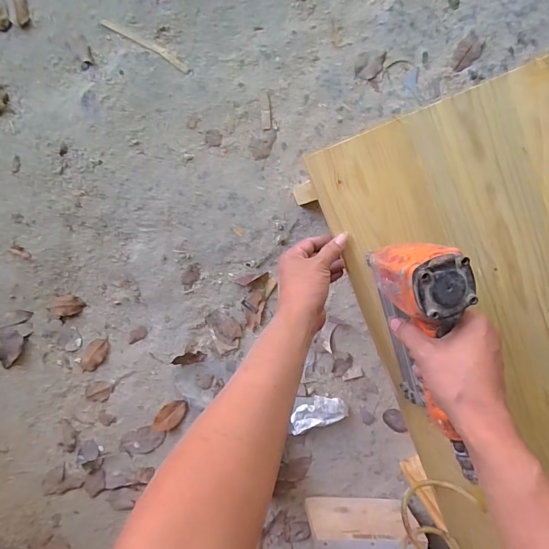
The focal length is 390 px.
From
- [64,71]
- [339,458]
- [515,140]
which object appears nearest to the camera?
[515,140]

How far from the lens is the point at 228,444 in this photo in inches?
11.39

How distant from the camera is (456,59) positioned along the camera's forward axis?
0.869m

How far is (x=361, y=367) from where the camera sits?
3.154 ft

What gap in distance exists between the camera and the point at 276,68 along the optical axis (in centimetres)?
84.9

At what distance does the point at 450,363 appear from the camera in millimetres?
331

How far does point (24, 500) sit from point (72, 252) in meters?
0.619

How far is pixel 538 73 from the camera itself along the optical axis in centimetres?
49.4

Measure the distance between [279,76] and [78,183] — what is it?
1.624ft

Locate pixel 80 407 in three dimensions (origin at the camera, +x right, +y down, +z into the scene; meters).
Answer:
(-0.460, 0.315, 0.922)

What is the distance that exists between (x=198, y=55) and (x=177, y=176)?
0.854ft

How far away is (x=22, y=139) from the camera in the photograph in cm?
81.8

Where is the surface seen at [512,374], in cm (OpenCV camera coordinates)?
(32.9, 13.8, 53.7)

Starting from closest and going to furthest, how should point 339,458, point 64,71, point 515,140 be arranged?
point 515,140 < point 64,71 < point 339,458

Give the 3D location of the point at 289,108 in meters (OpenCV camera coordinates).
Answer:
(0.033, -0.366, 0.859)

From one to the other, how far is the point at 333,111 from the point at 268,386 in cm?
72.1

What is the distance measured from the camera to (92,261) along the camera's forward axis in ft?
2.888

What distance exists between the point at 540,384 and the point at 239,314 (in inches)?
23.70

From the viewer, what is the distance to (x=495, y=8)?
2.831 ft

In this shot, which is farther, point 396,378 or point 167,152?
point 167,152

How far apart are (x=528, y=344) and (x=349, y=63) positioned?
2.202 ft

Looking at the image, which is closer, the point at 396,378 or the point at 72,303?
the point at 396,378

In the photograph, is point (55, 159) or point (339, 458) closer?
point (55, 159)
